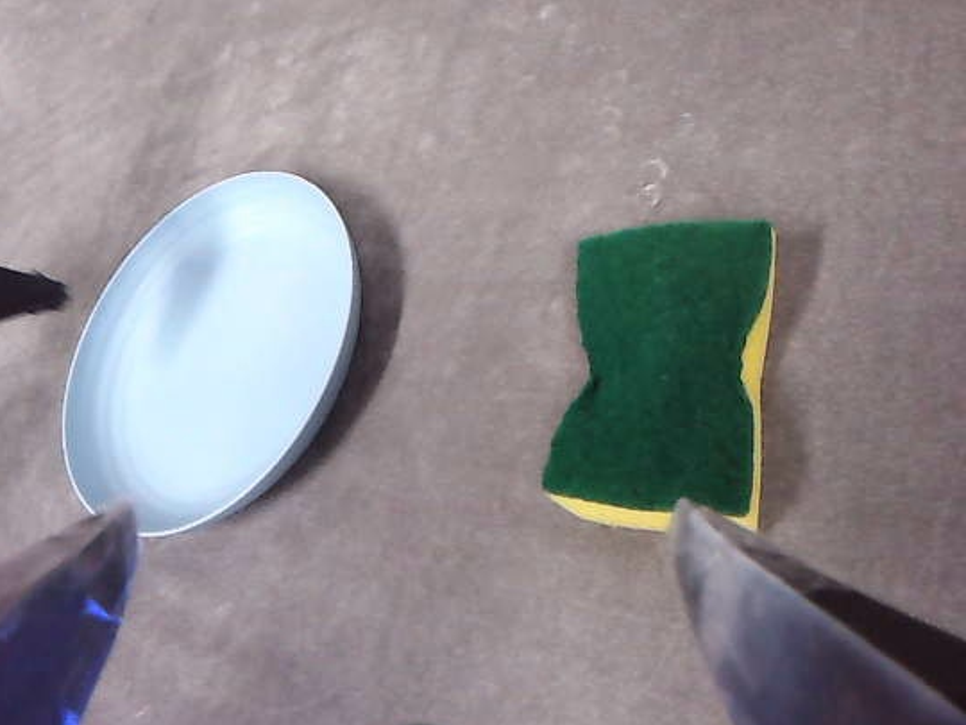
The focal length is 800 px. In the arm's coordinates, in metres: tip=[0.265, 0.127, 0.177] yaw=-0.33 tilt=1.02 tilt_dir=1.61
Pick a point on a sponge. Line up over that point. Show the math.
Sponge: pixel (662, 428)
Going straight down, the gripper lands at: (670, 689)
Gap right in the picture ~ 0.020 m
Gap up in the picture ~ 0.069 m
Picture right, in the arm's axes = (cos(yaw), sin(yaw)) = (cos(-0.33), sin(-0.33)) = (0.946, -0.324)
Picture up, in the arm's axes = (-sin(yaw), cos(yaw)) = (0.324, 0.946)
Move = gap right * picture right + gap up * picture up = 0.020 * (0.946, -0.324) + 0.069 * (0.324, 0.946) = (0.041, 0.059) m
Target = tip + move = (0.265, 0.127) + (0.041, 0.059) = (0.306, 0.186) m
Distance to move = sqrt(0.041**2 + 0.059**2) = 0.072 m
Lined up before moving (within 0.02 m)? 0.072 >= 0.02, so no
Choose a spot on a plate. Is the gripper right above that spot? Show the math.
Plate: pixel (217, 342)
Going straight down, the gripper lands at: (670, 689)
Gap right in the picture ~ -0.209 m
Gap up in the picture ~ 0.191 m
Picture right, in the arm's axes = (cos(yaw), sin(yaw)) = (cos(-0.33), sin(-0.33)) = (0.946, -0.324)
Picture up, in the arm's axes = (-sin(yaw), cos(yaw)) = (0.324, 0.946)
Move = gap right * picture right + gap up * picture up = -0.209 * (0.946, -0.324) + 0.191 * (0.324, 0.946) = (-0.136, 0.248) m
Target = tip + move = (0.265, 0.127) + (-0.136, 0.248) = (0.129, 0.375) m
Distance to move = sqrt((-0.136)**2 + 0.248**2) = 0.283 m
Lined up (within 0.02 m)? 0.283 >= 0.02, so no
